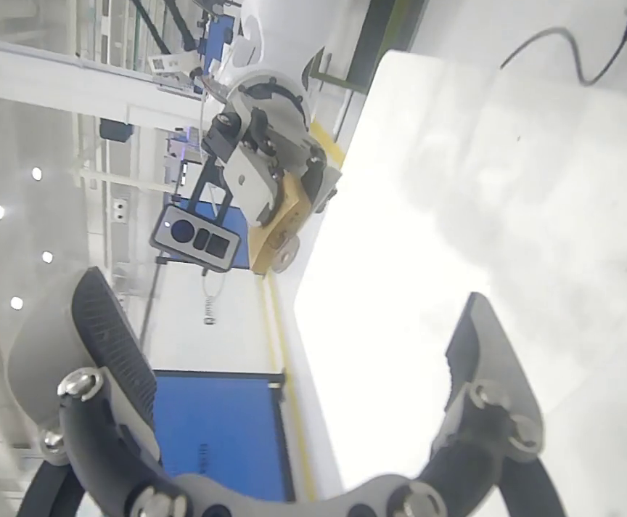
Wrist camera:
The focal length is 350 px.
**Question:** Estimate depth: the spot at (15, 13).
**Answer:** It's 3.643 metres away.

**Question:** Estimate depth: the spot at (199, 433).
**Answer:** It's 2.172 metres away.

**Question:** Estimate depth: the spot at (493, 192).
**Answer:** It's 0.359 metres away.

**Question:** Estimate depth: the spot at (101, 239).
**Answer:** It's 5.182 metres away.

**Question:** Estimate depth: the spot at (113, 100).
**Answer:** It's 4.527 metres away.

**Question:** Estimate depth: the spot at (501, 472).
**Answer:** It's 0.075 metres away.

